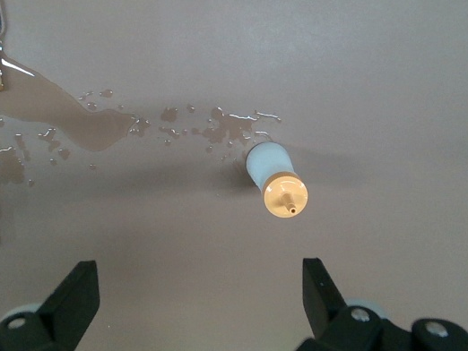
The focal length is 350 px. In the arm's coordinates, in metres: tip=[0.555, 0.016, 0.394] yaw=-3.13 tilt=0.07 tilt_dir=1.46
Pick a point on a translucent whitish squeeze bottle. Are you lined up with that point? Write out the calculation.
Translucent whitish squeeze bottle: pixel (269, 163)
Where the gripper would land: (217, 127)
Gap right in the image: about 0.073 m
Gap up in the image: about -0.037 m
Image right, in the arm's axes = (cos(yaw), sin(yaw)) = (cos(-3.13), sin(-3.13)) = (-1.000, -0.012)
Image up, in the arm's axes = (-sin(yaw), cos(yaw)) = (0.012, -1.000)
Move = gap right * image right + gap up * image up = 0.073 * (-1.000, -0.012) + (-0.037) * (0.012, -1.000) = (-0.073, 0.036) m
Goal = tip + move = (0.555, 0.016) + (-0.073, 0.036) = (0.482, 0.052) m
Distance to move = sqrt((-0.073)^2 + 0.036^2) = 0.081 m
Lined up (within 0.02 m)? 0.081 >= 0.02, so no
